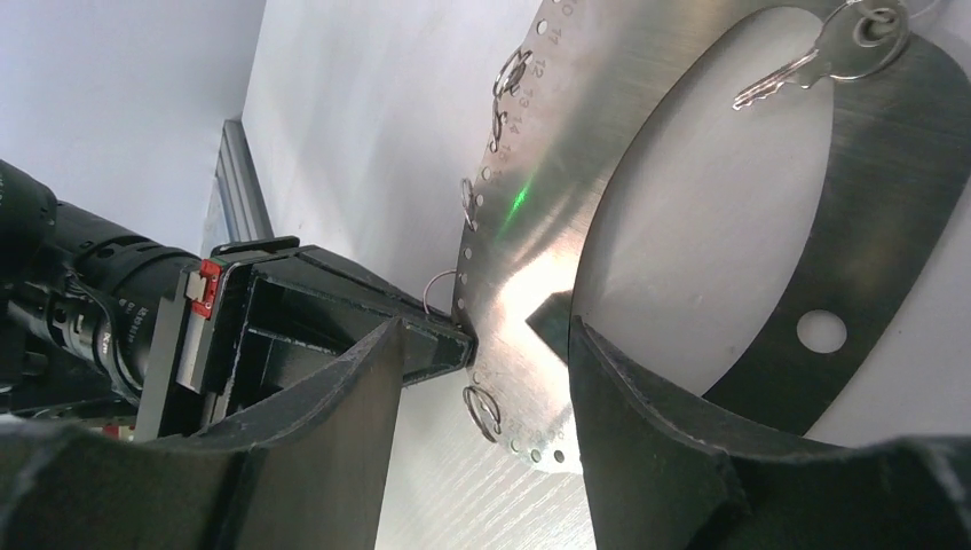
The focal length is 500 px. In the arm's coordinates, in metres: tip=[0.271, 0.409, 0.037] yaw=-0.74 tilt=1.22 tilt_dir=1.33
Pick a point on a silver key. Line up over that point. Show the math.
Silver key: at (861, 40)
Going straight down, the gripper lands at: (531, 329)
Offset right in the picture ≈ 0.090 m
Offset up in the picture ≈ 0.060 m
Picture right, in the arm's axes = (cos(yaw), sin(yaw)) = (cos(-0.74), sin(-0.74)) = (0.738, -0.674)
Picture up, in the arm's axes = (-sin(yaw), cos(yaw)) = (0.674, 0.738)
Move = offset right × picture right + offset up × picture up = 0.090 × (0.738, -0.674) + 0.060 × (0.674, 0.738) = (0.107, -0.016) m
Target = tip + move = (0.271, 0.409) + (0.107, -0.016) = (0.378, 0.393) m
Length of the move = √(0.107² + (-0.016)²) = 0.108 m
Already lined up (within 0.02 m)? 0.108 ≥ 0.02, so no
